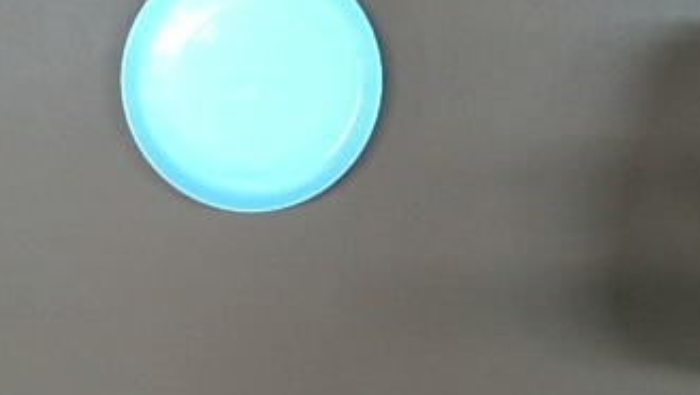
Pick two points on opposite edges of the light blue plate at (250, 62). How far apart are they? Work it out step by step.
Actual span ≈ 18.4 cm
Edges: (122, 81), (380, 81)
Apparent span = 380 - 122 = 258 px
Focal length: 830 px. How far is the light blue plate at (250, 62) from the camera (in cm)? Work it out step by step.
Depth = focal length * actual span / apparent span = 830 * 18.4 / 258 = 59.2 cm
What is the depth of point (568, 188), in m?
0.603
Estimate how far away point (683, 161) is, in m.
0.595
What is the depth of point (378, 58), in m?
0.582
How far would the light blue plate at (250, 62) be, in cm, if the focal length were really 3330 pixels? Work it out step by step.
Depth = focal length * actual span / apparent span = 3330 * 18.4 / 258 = 237.5 cm
